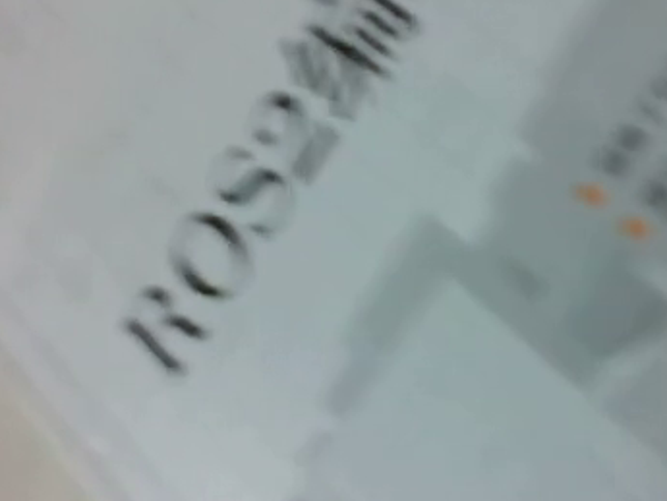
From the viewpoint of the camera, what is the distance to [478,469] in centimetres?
19.2

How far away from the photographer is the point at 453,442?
0.20 m

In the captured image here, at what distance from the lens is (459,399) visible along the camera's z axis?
0.20 metres

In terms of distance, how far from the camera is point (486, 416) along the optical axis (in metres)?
0.19

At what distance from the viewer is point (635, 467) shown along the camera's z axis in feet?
0.58

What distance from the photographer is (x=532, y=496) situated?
0.19 meters

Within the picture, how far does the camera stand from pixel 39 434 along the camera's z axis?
0.30 metres
